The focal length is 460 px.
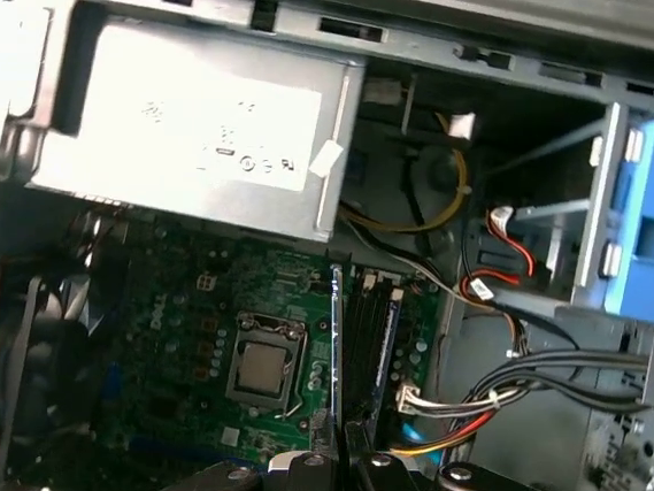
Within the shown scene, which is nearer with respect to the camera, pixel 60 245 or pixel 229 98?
pixel 229 98

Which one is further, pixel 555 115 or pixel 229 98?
pixel 555 115

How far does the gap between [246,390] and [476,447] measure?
7.45 inches

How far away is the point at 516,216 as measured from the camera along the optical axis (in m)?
0.28

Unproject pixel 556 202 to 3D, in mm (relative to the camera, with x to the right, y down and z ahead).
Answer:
(117, -22, 237)

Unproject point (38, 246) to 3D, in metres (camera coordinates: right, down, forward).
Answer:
(-0.146, 0.001, 0.223)

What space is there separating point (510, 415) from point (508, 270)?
119mm

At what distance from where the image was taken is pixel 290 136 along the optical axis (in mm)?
194

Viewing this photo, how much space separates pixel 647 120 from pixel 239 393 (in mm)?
287

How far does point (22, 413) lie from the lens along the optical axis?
201mm

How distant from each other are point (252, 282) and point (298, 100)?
0.561 ft

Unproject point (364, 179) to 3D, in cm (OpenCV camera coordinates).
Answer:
(2.8, -4.9, 34.7)

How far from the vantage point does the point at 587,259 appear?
0.19 metres

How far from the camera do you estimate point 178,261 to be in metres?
0.33

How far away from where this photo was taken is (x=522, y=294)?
0.24 meters

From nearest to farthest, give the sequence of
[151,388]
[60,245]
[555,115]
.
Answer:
[555,115], [60,245], [151,388]

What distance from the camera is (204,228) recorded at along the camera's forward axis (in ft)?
1.11

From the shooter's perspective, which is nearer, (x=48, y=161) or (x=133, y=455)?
(x=48, y=161)

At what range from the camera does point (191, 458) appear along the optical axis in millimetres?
321

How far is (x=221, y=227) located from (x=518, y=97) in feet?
0.72

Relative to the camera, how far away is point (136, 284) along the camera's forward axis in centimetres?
33.1

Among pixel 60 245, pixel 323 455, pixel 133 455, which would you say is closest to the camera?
pixel 323 455

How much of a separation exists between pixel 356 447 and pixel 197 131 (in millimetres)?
139
